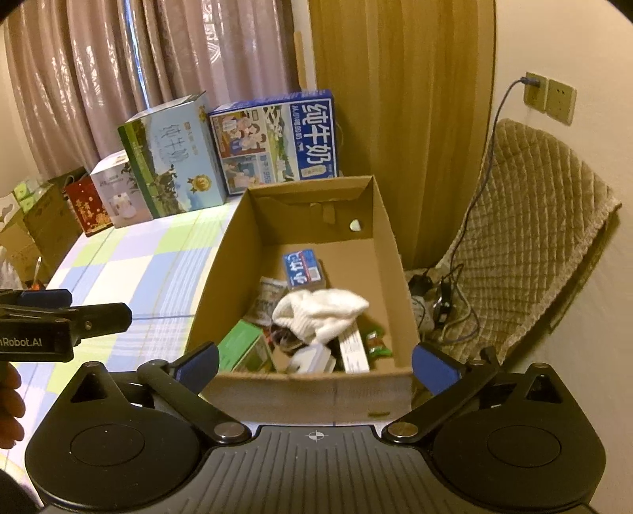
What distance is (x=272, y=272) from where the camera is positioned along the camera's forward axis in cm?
50.6

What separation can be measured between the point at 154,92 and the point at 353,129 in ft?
3.842

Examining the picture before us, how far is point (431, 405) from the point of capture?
0.066 m

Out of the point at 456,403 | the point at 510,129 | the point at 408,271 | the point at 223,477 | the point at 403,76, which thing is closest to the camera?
the point at 223,477

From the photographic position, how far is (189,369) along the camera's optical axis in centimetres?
9.2

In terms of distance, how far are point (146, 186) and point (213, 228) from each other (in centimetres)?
22.3

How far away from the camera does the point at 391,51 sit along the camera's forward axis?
0.555 meters

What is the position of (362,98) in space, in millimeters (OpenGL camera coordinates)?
(117, 438, -642)

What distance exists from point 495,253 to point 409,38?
0.599m

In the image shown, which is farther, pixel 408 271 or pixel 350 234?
pixel 408 271

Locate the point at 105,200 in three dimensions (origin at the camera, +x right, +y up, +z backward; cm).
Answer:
(-55.2, 19.5, -62.4)

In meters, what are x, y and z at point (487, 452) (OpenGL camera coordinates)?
(0.035, -0.036, -0.045)

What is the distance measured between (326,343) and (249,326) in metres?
0.107

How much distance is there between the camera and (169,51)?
1035 mm

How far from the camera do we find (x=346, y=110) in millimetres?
663

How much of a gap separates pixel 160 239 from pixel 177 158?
0.192 m

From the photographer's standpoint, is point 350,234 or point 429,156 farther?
point 429,156

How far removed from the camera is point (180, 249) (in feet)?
1.935

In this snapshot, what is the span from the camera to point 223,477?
42 millimetres

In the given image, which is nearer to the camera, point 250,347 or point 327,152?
point 250,347

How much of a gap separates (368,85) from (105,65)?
4.764ft

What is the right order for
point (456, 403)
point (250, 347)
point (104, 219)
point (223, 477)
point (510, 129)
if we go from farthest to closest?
point (104, 219), point (510, 129), point (250, 347), point (456, 403), point (223, 477)

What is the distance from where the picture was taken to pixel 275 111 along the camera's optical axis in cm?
56.9
